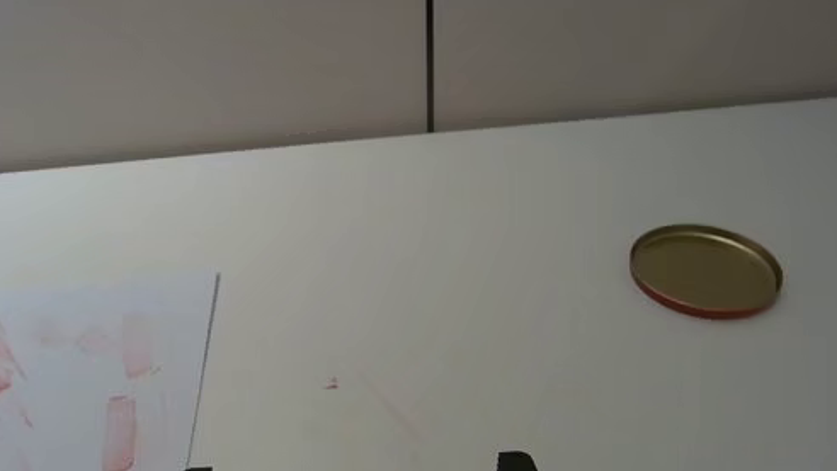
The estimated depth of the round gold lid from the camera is 32cm.
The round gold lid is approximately 7cm in width.
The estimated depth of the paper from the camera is 30cm.
